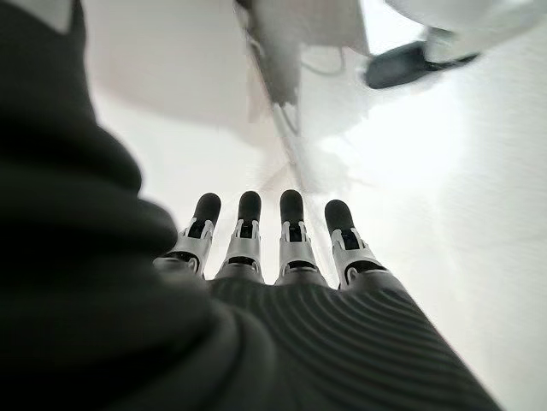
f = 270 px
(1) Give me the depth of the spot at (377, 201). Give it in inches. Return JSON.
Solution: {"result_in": 22.7}
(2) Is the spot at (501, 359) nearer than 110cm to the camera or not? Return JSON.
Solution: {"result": true}
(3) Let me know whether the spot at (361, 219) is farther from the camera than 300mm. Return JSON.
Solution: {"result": true}
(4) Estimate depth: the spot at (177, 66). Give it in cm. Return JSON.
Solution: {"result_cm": 33.0}
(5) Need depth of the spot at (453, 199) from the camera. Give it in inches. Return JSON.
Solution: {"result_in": 21.5}
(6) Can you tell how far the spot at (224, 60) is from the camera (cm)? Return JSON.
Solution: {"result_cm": 46.0}
